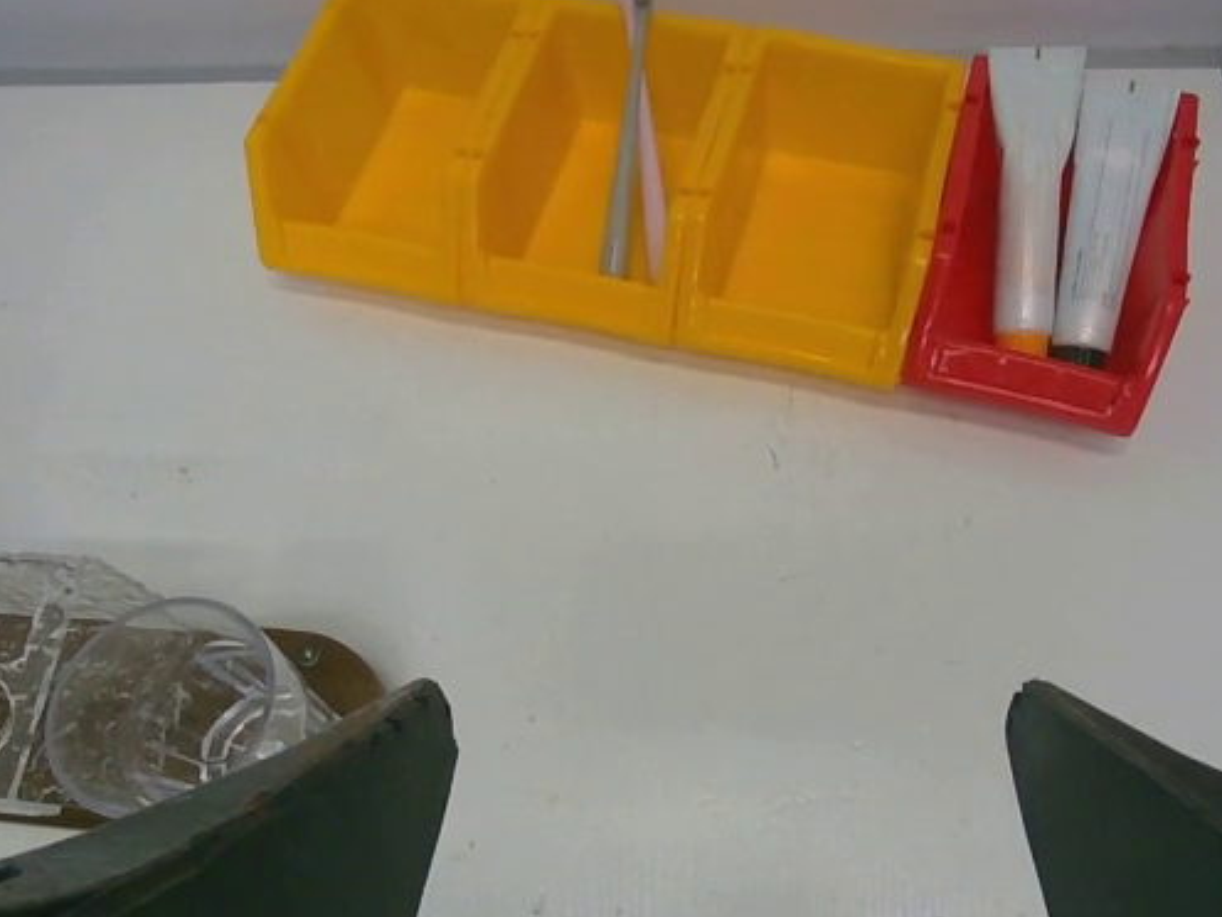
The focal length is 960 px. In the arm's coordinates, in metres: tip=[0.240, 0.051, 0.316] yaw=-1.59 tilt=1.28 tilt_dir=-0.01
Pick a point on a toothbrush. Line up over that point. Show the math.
Toothbrush: pixel (619, 213)
Spot straight below the gripper: (750, 890)
Error right in the image ≈ -0.073 m
Error up in the image ≈ 0.355 m
Image right, in the arm's axes = (cos(yaw), sin(yaw)) = (cos(-1.59), sin(-1.59)) = (-0.019, -1.000)
Image up, in the arm's axes = (-sin(yaw), cos(yaw)) = (1.000, -0.019)
Move = error right × image right + error up × image up = -0.073 × (-0.019, -1.000) + 0.355 × (1.000, -0.019) = (0.356, 0.066) m
New position = tip + move = (0.240, 0.051) + (0.356, 0.066) = (0.596, 0.117) m
Distance to move = √(0.356² + 0.066²) = 0.362 m
Lined up already (within 0.02 m)? 0.362 ≥ 0.02, so no
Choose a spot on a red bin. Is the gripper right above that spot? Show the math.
Red bin: pixel (1033, 373)
Spot straight below the gripper: (750, 890)
Error right in the image ≈ 0.141 m
Error up in the image ≈ 0.244 m
Image right, in the arm's axes = (cos(yaw), sin(yaw)) = (cos(-1.59), sin(-1.59)) = (-0.019, -1.000)
Image up, in the arm's axes = (-sin(yaw), cos(yaw)) = (1.000, -0.019)
Move = error right × image right + error up × image up = 0.141 × (-0.019, -1.000) + 0.244 × (1.000, -0.019) = (0.241, -0.146) m
New position = tip + move = (0.240, 0.051) + (0.241, -0.146) = (0.481, -0.095) m
Distance to move = √(0.241² + (-0.146)²) = 0.282 m
Lined up (within 0.02 m)? 0.282 ≥ 0.02, so no
